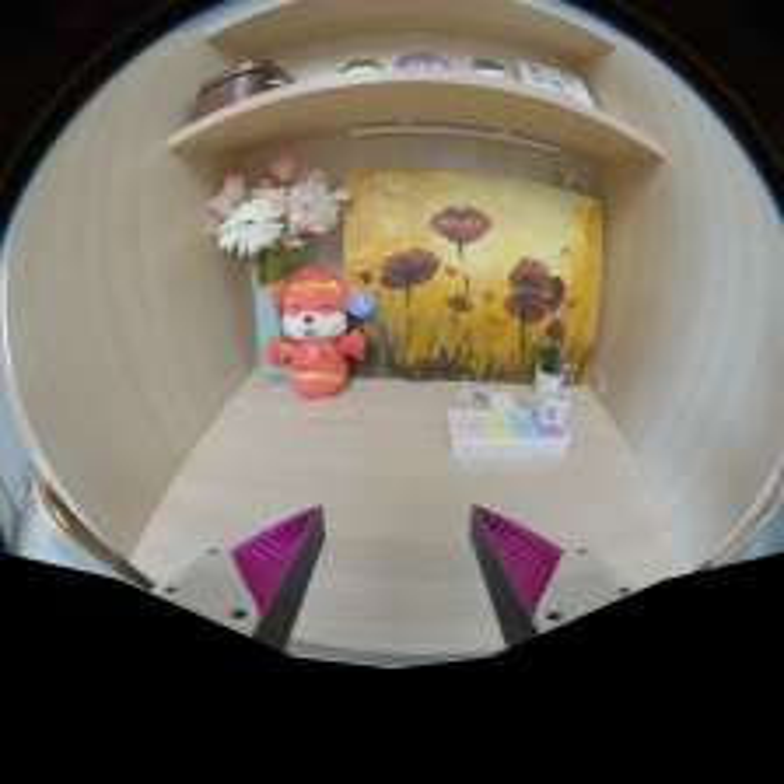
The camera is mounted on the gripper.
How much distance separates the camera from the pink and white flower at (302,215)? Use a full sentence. From the viewpoint of this photo, the pink and white flower at (302,215) is 41.7 centimetres away.
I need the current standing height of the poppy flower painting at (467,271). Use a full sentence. The poppy flower painting at (467,271) rises 37.8 centimetres from the table.
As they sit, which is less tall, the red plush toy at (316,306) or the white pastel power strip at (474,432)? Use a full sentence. The one that's less tall is the white pastel power strip.
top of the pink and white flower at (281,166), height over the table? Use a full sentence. The top of the pink and white flower at (281,166) is 43.5 centimetres above the table.
